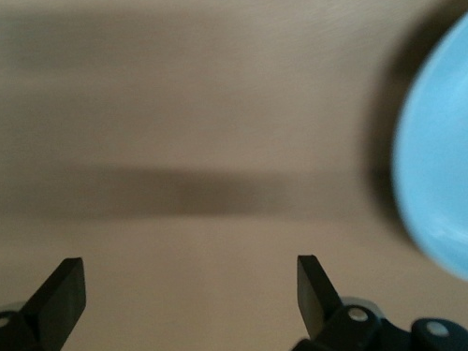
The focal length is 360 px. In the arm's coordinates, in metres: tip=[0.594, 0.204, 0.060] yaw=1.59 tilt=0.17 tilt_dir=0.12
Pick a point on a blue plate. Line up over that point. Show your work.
Blue plate: at (453, 142)
Where the gripper would land: (195, 197)
Offset right in the picture ≈ 0.156 m
Offset up in the picture ≈ 0.034 m
Picture right, in the arm's axes = (cos(yaw), sin(yaw)) = (cos(1.59), sin(1.59)) = (-0.019, 1.000)
Picture up, in the arm's axes = (-sin(yaw), cos(yaw)) = (-1.000, -0.019)
Move = offset right × picture right + offset up × picture up = 0.156 × (-0.019, 1.000) + 0.034 × (-1.000, -0.019) = (-0.037, 0.155) m
Goal = tip + move = (0.594, 0.204) + (-0.037, 0.155) = (0.557, 0.359) m
Length of the move = √((-0.037)² + 0.155²) = 0.159 m
Lined up before the move (within 0.02 m)? 0.159 ≥ 0.02, so no
